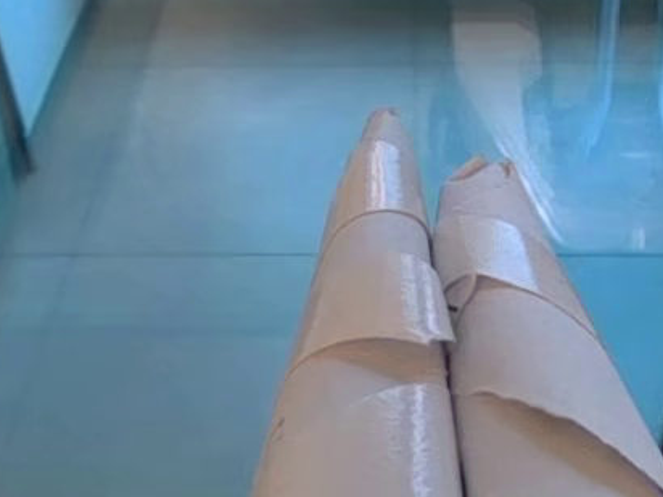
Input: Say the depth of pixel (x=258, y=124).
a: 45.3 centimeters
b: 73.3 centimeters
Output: b
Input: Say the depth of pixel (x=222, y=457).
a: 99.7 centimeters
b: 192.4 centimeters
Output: a
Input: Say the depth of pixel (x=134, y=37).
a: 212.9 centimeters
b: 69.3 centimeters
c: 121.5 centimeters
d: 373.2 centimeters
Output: b
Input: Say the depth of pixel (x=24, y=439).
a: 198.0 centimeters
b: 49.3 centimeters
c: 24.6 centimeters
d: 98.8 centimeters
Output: d
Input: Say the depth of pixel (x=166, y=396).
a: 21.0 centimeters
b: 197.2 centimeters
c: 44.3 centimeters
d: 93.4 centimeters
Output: d
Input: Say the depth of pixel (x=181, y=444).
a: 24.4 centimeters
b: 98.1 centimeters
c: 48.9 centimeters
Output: b
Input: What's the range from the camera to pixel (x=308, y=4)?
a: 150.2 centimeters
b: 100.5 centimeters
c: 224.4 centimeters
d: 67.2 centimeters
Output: d
